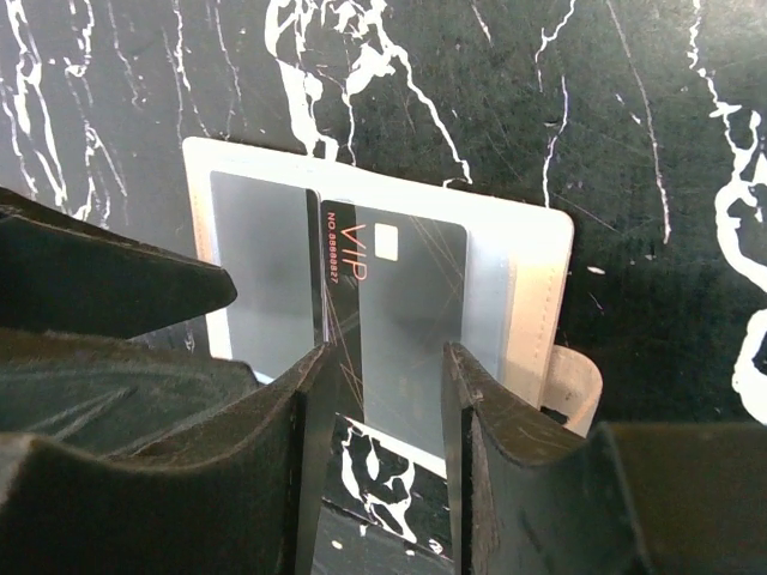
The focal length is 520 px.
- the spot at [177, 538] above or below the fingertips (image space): below
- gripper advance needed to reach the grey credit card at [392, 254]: 3.7 centimetres
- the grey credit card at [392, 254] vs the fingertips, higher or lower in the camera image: higher
